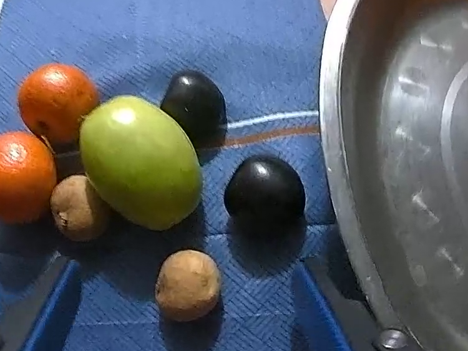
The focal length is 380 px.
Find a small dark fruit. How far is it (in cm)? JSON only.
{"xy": [266, 196], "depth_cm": 13.0}
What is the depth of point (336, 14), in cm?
13.0
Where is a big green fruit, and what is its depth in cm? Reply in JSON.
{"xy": [141, 162], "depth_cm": 12.8}
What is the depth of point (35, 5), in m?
0.210
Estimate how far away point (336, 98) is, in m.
0.122
